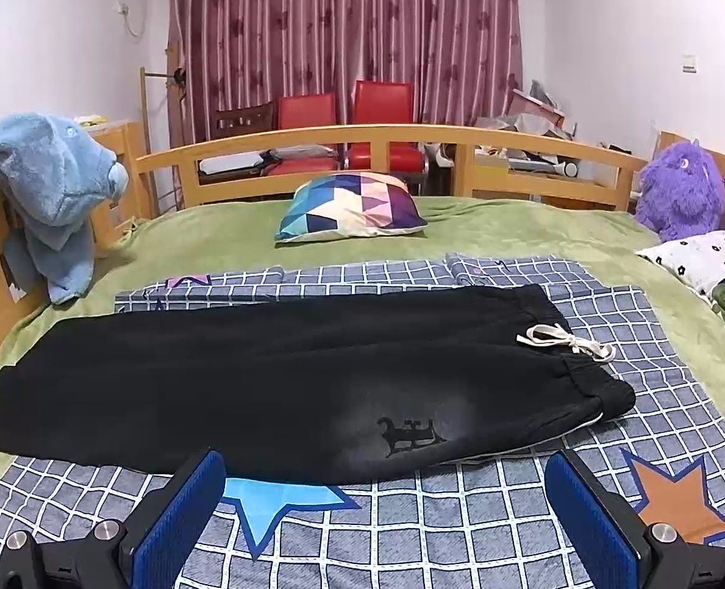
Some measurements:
> How far is the spot at (402, 72) from where the picture was taken, in cm? A rough figure will do.
Its depth is about 215 cm.
> Can you measure the spot at (529, 128) to the spot at (402, 72), in cm? A rough figure will do.
It comes to 90 cm.
> Need to know how much deeper the spot at (529, 128) is than the spot at (522, 234). (in cm) A rough figure will do.
88 cm behind.
> Give the depth of the spot at (187, 345) relative to the camera. (in cm) A rough figure will do.
Depth: 52 cm.
> Depth reading at the spot at (650, 219), in cm? A rough figure will do.
Maybe 105 cm.
> What's the distance from my viewpoint to the spot at (463, 69), in cm? A rough figure will do.
Estimated at 215 cm.
